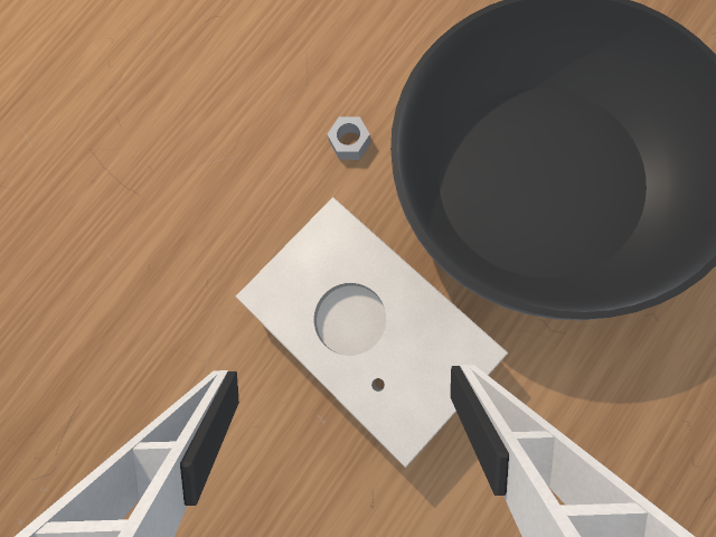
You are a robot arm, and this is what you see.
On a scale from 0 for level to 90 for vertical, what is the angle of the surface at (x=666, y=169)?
42 deg
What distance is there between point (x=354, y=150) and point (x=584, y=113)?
117 mm
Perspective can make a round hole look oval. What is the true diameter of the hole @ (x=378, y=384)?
5 mm
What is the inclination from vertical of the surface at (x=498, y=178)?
90 deg
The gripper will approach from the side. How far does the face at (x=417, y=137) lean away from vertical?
36 deg
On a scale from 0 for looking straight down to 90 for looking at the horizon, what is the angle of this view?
13 deg
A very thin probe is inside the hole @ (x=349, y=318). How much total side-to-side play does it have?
32 mm
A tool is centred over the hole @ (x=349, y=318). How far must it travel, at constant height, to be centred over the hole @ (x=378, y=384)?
31 mm
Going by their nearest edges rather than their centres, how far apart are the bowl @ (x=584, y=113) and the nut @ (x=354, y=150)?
25 mm
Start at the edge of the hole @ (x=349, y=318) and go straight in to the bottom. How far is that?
7 mm
